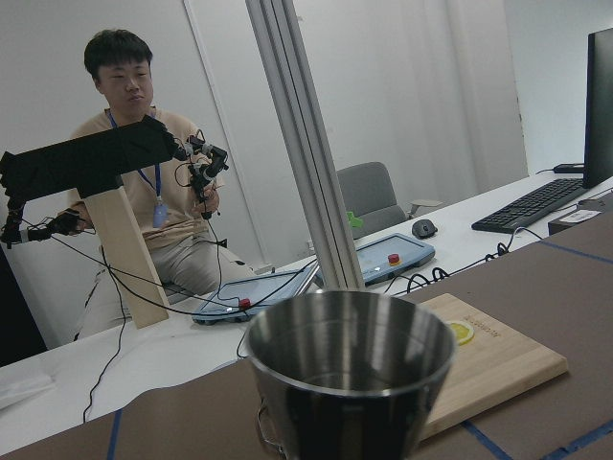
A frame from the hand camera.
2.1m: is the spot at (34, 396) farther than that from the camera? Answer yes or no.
No.
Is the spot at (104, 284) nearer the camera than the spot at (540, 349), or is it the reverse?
spot at (540, 349)
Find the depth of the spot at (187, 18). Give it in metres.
2.36
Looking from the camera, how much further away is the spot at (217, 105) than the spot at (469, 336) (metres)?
1.90
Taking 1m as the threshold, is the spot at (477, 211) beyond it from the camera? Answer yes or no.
Yes.
